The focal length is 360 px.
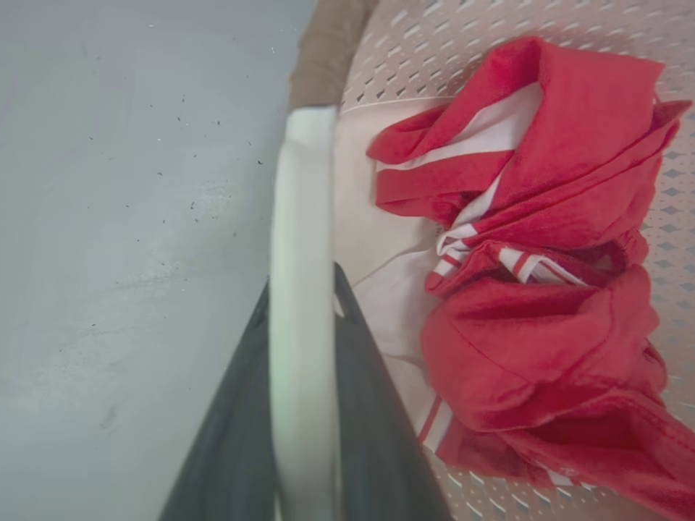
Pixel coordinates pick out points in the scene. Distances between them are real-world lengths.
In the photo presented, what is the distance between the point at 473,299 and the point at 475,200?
57 mm

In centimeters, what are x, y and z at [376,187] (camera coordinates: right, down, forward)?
(2.0, -5.2, 25.1)

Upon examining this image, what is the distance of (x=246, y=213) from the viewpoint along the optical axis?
26.4cm

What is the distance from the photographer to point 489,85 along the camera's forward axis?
19.6 cm

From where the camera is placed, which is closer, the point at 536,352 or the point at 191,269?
the point at 536,352

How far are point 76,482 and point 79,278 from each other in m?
0.168

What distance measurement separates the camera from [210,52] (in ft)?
0.802

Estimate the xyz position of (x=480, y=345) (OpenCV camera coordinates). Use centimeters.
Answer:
(7.0, 4.5, 19.6)

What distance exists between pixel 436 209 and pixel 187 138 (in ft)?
0.616

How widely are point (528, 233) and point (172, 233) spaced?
0.798 feet

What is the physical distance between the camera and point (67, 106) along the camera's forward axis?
230mm

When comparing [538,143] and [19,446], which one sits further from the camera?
[19,446]

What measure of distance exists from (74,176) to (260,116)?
0.477ft

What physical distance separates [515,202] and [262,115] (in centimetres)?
18.5

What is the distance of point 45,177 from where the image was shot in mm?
235

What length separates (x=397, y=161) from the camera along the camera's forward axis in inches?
9.17

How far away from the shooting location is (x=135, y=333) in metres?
0.264

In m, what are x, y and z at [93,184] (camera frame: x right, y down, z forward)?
(-0.189, -0.057, 0.244)

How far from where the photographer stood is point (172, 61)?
0.240 m

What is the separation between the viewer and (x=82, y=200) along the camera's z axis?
9.61 inches
